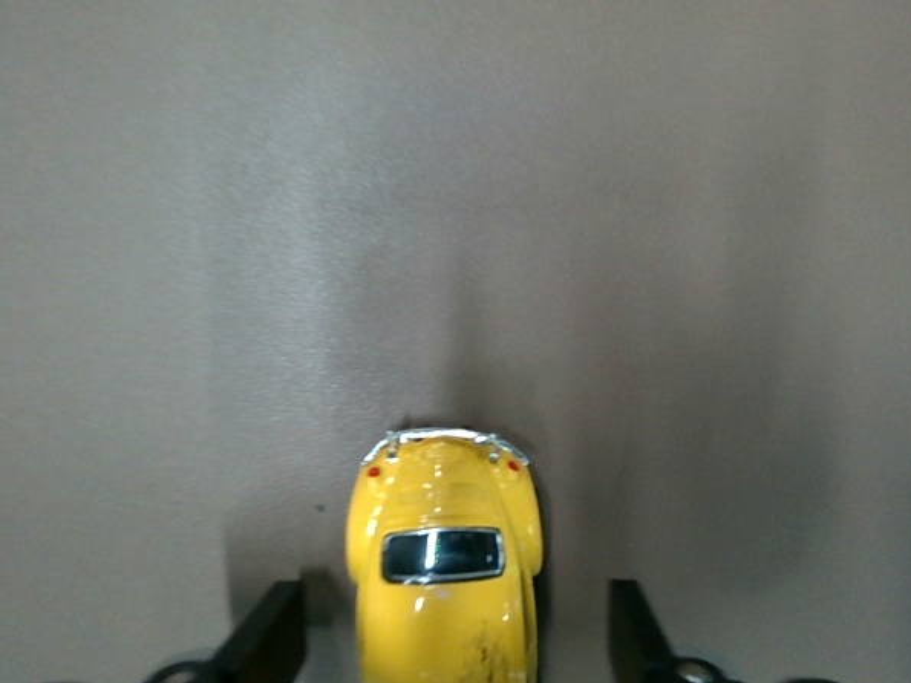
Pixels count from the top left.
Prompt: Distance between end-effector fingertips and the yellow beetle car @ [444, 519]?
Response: 53 millimeters

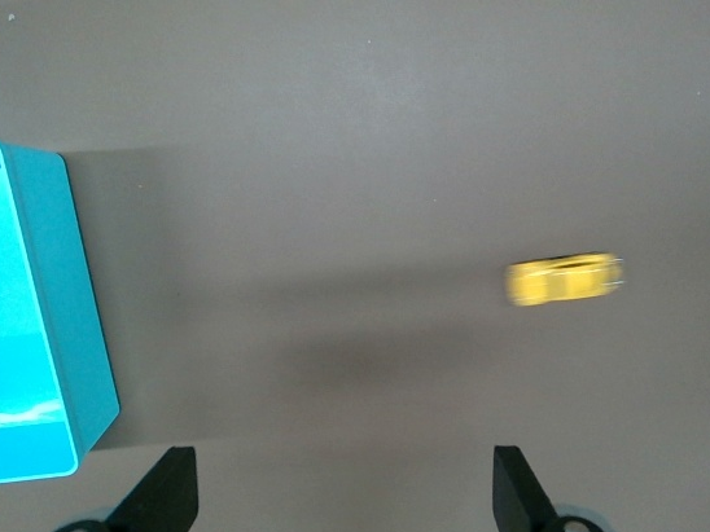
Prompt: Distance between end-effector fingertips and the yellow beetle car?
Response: 446 millimeters

